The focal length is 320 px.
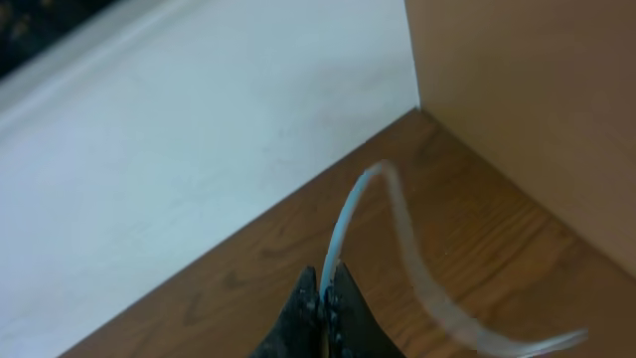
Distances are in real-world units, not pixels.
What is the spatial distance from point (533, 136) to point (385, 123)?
0.857ft

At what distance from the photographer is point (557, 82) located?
31.3 cm

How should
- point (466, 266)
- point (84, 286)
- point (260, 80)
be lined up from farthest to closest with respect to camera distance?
1. point (84, 286)
2. point (466, 266)
3. point (260, 80)

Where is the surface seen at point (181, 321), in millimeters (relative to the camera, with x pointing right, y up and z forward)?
(-230, -248, 552)

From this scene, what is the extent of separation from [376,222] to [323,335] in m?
0.48

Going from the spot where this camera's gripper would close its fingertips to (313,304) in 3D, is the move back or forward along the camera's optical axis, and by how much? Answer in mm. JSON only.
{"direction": "back", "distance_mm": 25}

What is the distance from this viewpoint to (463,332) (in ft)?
1.36

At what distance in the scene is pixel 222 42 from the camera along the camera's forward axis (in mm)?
370

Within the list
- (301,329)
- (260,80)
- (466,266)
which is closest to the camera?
(301,329)

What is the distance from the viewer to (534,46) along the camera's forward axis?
0.31 metres

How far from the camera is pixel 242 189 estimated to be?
0.54 meters

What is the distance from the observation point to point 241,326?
0.51 m

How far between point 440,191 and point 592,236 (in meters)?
0.20

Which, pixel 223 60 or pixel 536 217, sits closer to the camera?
pixel 223 60

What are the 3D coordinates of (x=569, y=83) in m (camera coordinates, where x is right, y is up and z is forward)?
(0.241, 0.089, 0.302)

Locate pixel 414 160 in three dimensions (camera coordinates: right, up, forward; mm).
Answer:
(174, 30, 562)

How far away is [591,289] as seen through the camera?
0.39 m

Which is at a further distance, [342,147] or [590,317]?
[342,147]

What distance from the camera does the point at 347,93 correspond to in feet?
1.68

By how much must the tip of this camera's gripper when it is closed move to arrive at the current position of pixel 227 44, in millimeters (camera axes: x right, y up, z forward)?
(-102, 190, 279)

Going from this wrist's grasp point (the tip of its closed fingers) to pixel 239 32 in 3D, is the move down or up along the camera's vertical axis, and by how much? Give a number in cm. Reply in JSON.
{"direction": "up", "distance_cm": 20.3}

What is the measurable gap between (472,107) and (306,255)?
343mm

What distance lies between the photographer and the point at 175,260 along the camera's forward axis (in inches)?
22.64

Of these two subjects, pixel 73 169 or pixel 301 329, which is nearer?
pixel 301 329

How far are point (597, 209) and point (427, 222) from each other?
20.4cm

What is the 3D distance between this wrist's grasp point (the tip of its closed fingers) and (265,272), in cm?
47.7

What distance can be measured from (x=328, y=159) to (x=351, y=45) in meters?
0.21
